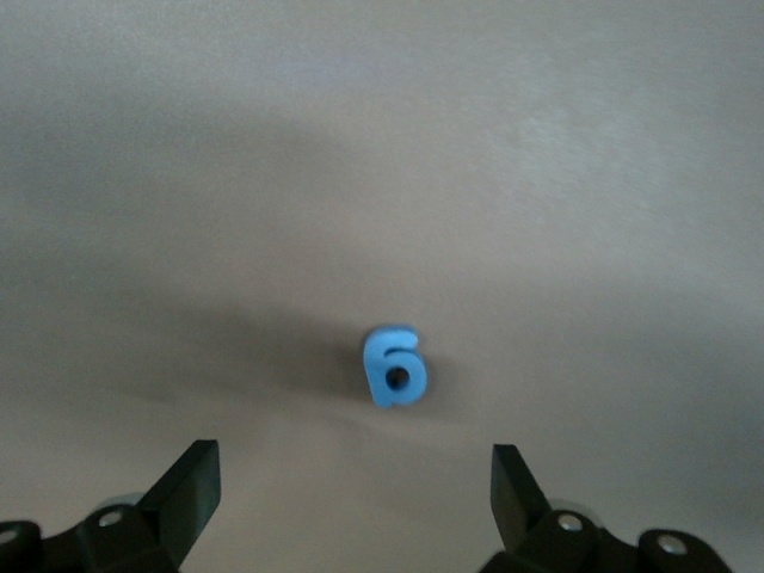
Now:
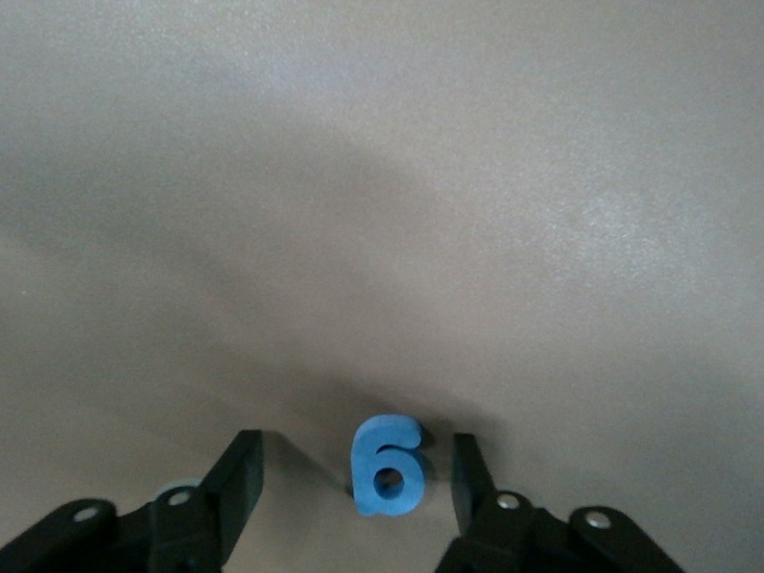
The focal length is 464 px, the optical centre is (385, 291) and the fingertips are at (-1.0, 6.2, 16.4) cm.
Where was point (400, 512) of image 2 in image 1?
[411, 401]
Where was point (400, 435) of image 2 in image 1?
[401, 339]
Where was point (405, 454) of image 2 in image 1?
[408, 354]
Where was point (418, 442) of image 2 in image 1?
[416, 343]
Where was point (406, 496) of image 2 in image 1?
[413, 387]
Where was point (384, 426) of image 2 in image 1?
[387, 334]
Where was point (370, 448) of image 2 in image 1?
[378, 353]
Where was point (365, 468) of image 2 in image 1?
[377, 369]
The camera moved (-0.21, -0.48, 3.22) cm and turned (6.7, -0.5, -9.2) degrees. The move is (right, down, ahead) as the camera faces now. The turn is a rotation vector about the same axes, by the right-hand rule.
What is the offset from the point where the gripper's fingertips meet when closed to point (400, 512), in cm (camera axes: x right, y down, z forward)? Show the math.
Match in image 1: (411, 401)
Lens distortion: small
Corrected for the turn = (411, 401) rotated by (-6.7, 0.5, 9.2) degrees = (393, 463)
Disparity in y = 463 − 512 = -49 px
Pixels from centre = 463 − 291 = 172 px
Depth = (focal length × move down − pixels from centre × move ahead) ÷ disparity = (464 × (-0.48) − 172 × 3.22) ÷ (-49) = (-222.72 − 553.84) ÷ (-49) = -776.56 ÷ (-49) = 15.8 cm
Right of the camera = (x − centre x) × depth ÷ focal length = (400 − 385) × 15.8 ÷ 464 = 0.5 cm
Down from the camera = (y − centre y) × depth ÷ focal length = (512 − 291) × 15.8 ÷ 464 = 7.5 cm
Offset = (right, down, depth) − fingertips = (0.5, 7.5, 15.8) − (-1.0, 6.2, 16.4) = (1.5, 1.3, -0.6) cm
Between the fingers? maybe
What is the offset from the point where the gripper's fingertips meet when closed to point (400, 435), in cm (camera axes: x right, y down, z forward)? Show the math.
Match in image 1: (401, 339)
Lens distortion: small
Corrected for the turn = (401, 339) rotated by (-6.7, 0.5, 9.2) degrees = (393, 397)
Disparity in y = 397 − 435 = -38 px
Pixels from centre = 397 − 291 = 106 px
Depth = (focal length × move down − pixels from centre × move ahead) ÷ disparity = (464 × (-0.48) − 106 × 3.22) ÷ (-38) = (-222.72 − 341.32) ÷ (-38) = -564.04 ÷ (-38) = 14.8 cm
Right of the camera = (x − centre x) × depth ÷ focal length = (400 − 385) × 14.8 ÷ 464 = 0.5 cm
Down from the camera = (y − centre y) × depth ÷ focal length = (435 − 291) × 14.8 ÷ 464 = 4.6 cm
Offset = (right, down, depth) − fingertips = (0.5, 4.6, 14.8) − (-1.0, 6.2, 16.4) = (1.5, -1.6, -1.6) cm
Between the fingers? maybe
